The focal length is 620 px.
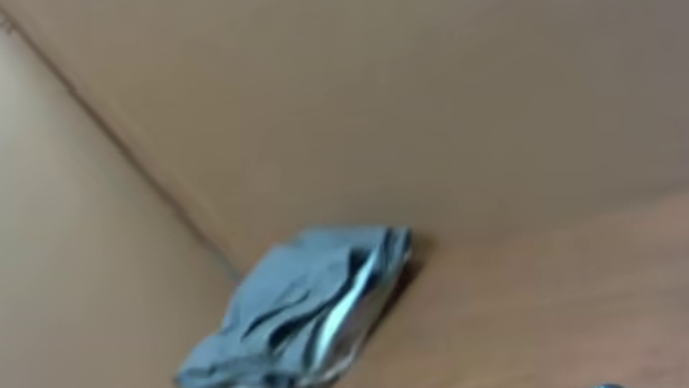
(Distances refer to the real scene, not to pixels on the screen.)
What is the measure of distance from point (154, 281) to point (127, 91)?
13.44 inches

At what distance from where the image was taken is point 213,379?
29.44 inches

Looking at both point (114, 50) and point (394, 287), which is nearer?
point (394, 287)

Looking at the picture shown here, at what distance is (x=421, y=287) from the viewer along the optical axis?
768 millimetres

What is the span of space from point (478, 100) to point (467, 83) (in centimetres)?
2.3

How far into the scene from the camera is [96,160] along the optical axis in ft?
3.552

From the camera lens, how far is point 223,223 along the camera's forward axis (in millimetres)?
1077

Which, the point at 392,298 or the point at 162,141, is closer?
the point at 392,298

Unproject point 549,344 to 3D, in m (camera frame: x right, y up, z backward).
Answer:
(0.167, -0.123, -0.528)

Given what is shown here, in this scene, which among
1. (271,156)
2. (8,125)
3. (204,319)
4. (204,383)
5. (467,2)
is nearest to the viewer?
(467,2)

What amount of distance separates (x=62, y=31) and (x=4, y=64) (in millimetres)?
132

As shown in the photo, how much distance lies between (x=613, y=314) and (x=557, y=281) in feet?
0.297

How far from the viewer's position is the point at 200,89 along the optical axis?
35.31 inches

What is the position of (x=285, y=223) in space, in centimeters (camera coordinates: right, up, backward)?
(-9.6, -4.7, -98.2)

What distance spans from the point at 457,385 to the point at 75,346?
712 mm

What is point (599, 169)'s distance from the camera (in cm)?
65.8

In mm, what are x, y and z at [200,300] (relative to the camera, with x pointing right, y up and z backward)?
(-269, -198, -1141)

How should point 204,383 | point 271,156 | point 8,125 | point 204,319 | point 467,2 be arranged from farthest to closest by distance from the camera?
1. point 204,319
2. point 8,125
3. point 271,156
4. point 204,383
5. point 467,2

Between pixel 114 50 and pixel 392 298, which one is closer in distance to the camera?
pixel 392 298

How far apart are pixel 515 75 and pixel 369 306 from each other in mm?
302

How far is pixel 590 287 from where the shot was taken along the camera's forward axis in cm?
56.9

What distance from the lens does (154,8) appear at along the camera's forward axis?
85.0cm

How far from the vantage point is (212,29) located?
0.818 meters
